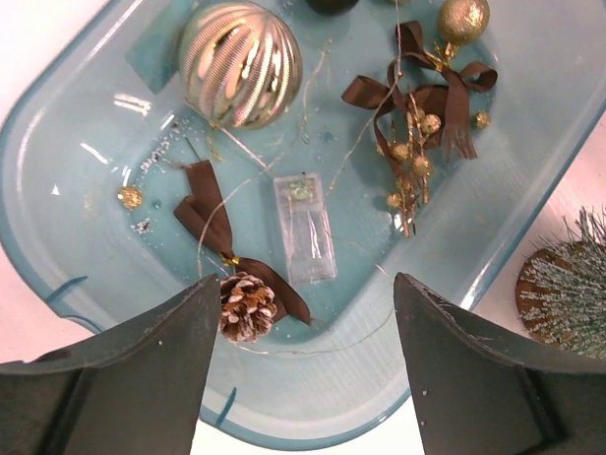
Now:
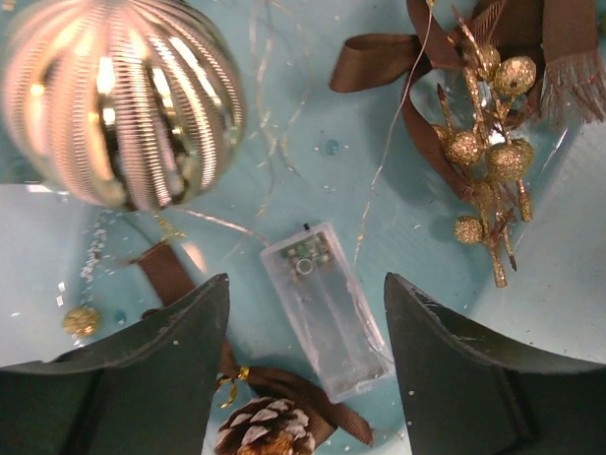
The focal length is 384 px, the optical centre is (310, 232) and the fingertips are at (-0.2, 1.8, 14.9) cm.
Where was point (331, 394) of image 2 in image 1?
[293, 280]
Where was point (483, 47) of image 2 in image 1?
[418, 107]
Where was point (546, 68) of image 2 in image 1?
[445, 126]
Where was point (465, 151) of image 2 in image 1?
[401, 152]
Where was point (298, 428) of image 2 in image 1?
[270, 292]
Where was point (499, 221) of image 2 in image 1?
[411, 198]
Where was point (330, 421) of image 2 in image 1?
[285, 304]
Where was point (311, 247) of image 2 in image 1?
[305, 185]
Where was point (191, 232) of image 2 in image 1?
[227, 160]
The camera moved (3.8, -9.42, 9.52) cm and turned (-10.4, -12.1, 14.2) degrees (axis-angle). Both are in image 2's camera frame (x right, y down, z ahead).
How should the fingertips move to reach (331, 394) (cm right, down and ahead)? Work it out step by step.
Same point in image 1: (293, 280)
Lens distortion: small
With the camera's turn undone = (293, 280) rotated by (10.4, 12.1, -14.2) degrees = (378, 203)
Parallax in y = 203 - 394 = -191 px
Pixels from centre = 203 - 232 = -29 px
Depth = (focal length * move down - pixels from centre * move ahead) / parallax = (384 * (-9.42) - (-29) * 9.52) / (-191) = (-3617.28 - (-276.08)) / (-191) = -3341.2 / (-191) = 17.5 cm
Right of the camera = (x - centre x) * depth / focal length = (331 - 310) * 17.5 / 384 = 1.0 cm
Down from the camera = (y - centre y) * depth / focal length = (394 - 232) * 17.5 / 384 = 7.4 cm
Offset = (right, down, depth) - fingertips = (1.0, 7.4, 17.5) - (-0.2, 1.8, 14.9) = (1.2, 5.6, 2.6) cm
Between the fingers? no
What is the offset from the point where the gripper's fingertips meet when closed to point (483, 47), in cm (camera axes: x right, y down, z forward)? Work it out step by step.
Same point in image 1: (418, 107)
Lens distortion: small
With the camera's turn undone = (418, 107) rotated by (10.4, 12.1, -14.2) degrees = (476, -29)
Parallax in y = -29 - 47 = -76 px
Pixels from centre = -29 - 232 = -261 px
Depth = (focal length * move down - pixels from centre * move ahead) / parallax = (384 * (-9.42) - (-261) * 9.52) / (-76) = (-3617.28 - (-2484.72)) / (-76) = -1132.56 / (-76) = 14.9 cm
Right of the camera ≈ 6.9 cm
Down from the camera ≈ -7.3 cm
Offset = (right, down, depth) - fingertips = (6.9, -7.3, 14.9) - (-0.2, 1.8, 14.9) = (7.1, -9.1, 0.0) cm
Between the fingers? no
